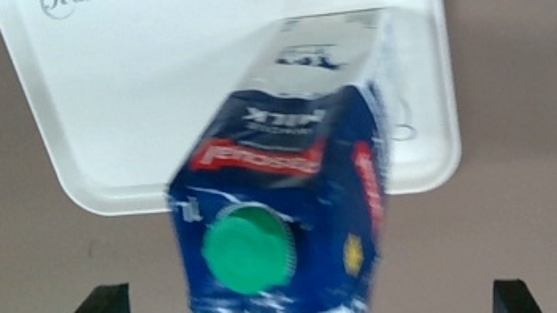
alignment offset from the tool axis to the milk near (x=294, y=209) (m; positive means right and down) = (-0.010, -0.002)
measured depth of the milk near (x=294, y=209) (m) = 0.222
